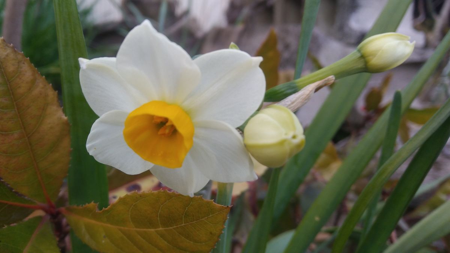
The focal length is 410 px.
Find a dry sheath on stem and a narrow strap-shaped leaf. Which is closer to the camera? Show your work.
Dry sheath on stem: at (305, 94), depth ~ 9.3 cm
Narrow strap-shaped leaf: at (385, 153), depth ~ 11.9 cm
Compare the depths: 9.3 < 11.9
Closer to the camera: dry sheath on stem
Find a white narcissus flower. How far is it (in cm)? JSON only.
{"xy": [173, 111], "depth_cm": 9.0}
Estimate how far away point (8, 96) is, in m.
0.096
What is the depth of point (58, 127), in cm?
10.2
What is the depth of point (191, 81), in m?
0.088
